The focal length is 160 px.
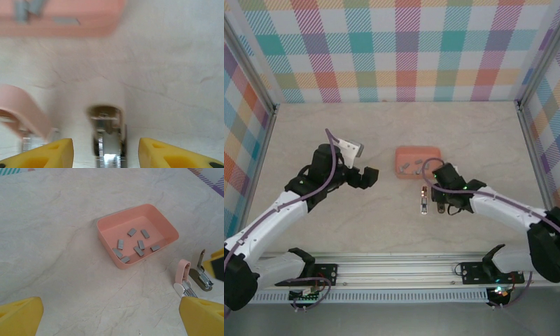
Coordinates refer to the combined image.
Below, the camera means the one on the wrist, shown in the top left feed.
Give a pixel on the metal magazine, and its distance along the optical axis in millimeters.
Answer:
[107,147], 125 millimeters

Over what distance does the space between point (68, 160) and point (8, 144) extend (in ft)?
0.35

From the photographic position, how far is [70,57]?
6.06 inches

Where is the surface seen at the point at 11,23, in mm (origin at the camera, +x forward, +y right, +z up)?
(157, -102, 61)

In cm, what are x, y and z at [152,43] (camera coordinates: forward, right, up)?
(15.1, 3.7, 3.7)

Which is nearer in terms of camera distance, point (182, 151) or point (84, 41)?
point (182, 151)

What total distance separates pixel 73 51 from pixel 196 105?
12.2cm

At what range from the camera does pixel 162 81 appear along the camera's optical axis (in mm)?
148

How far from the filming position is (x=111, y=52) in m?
0.15

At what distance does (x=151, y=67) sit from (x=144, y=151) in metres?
0.09

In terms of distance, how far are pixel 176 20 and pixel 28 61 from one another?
0.476 feet

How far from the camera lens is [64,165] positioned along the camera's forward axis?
7.3cm

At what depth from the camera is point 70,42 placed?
0.508 feet

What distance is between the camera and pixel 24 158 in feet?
0.22

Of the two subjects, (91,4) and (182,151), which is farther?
(91,4)

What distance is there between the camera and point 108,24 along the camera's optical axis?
5.98 inches

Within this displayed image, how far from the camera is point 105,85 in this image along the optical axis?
15.0 cm
